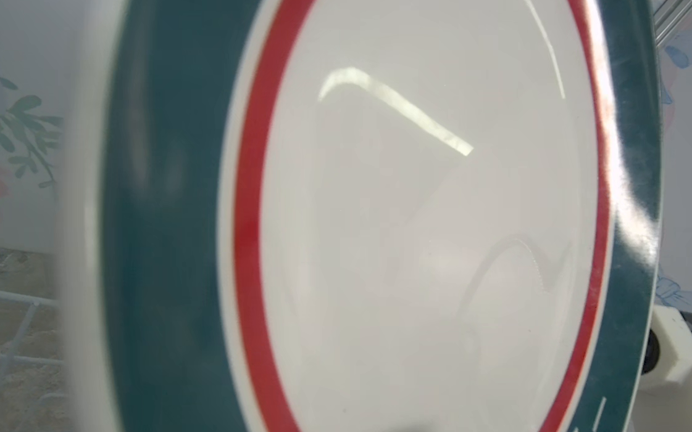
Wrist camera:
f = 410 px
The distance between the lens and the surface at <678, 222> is 59.8 centimetres.
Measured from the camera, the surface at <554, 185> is 14.0 centimetres away.
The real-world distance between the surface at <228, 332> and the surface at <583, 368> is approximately 13.9 centimetres.
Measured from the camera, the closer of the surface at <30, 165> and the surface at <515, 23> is the surface at <515, 23>.
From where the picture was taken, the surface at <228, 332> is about 6.4 centimetres away.
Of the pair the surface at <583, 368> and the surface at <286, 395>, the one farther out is the surface at <583, 368>.
